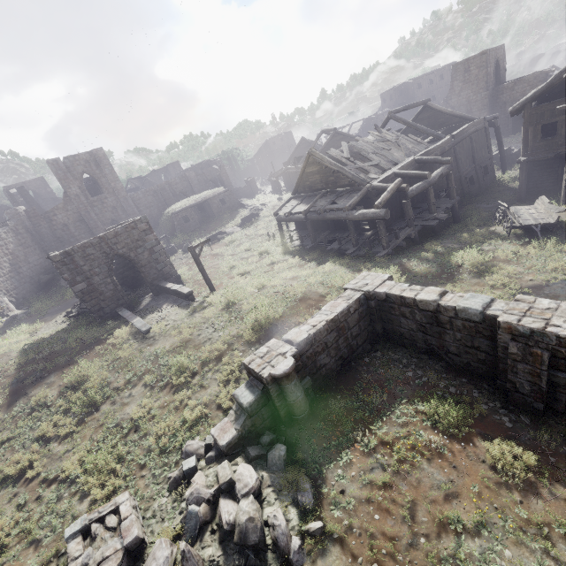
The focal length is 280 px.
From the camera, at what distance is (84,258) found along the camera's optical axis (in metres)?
17.5

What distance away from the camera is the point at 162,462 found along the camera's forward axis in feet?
27.3

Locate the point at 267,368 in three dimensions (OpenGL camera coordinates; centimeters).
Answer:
(-44, -242, -802)

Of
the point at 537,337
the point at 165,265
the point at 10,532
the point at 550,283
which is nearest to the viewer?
the point at 537,337

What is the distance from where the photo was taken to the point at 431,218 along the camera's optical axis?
56.2 ft

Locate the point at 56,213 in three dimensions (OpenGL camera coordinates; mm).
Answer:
(-25926, 7934, -32344)

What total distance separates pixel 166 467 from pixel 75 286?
1403 cm

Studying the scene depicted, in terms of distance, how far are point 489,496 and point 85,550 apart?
8663 millimetres

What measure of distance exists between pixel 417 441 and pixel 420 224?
13.9m

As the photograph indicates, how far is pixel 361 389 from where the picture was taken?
890 cm

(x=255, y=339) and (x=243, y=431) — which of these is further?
(x=255, y=339)

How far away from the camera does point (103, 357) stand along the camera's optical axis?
44.1ft

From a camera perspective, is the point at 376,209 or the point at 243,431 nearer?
the point at 243,431

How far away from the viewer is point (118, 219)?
1435 inches

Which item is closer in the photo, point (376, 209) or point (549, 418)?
point (549, 418)

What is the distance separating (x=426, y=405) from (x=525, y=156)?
2019 cm

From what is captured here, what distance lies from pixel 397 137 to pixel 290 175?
74.7ft

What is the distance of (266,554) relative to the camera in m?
5.67

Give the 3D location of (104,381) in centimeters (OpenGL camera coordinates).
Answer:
(-776, -429, -1232)

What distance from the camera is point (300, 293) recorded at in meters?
14.7

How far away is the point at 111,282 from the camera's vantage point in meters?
18.5

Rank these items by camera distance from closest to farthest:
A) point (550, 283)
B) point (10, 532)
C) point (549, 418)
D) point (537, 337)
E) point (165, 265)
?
point (537, 337), point (549, 418), point (10, 532), point (550, 283), point (165, 265)

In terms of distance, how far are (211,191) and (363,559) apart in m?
37.2
